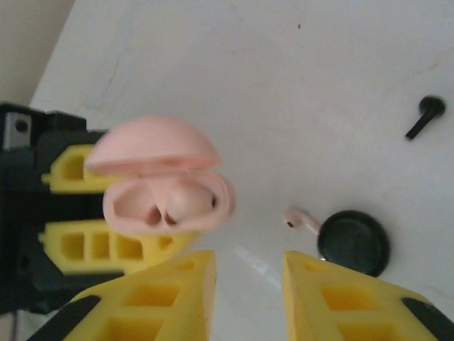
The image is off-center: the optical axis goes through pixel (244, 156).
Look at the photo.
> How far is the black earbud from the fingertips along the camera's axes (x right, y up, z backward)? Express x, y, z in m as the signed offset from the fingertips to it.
0.119, 0.060, -0.105
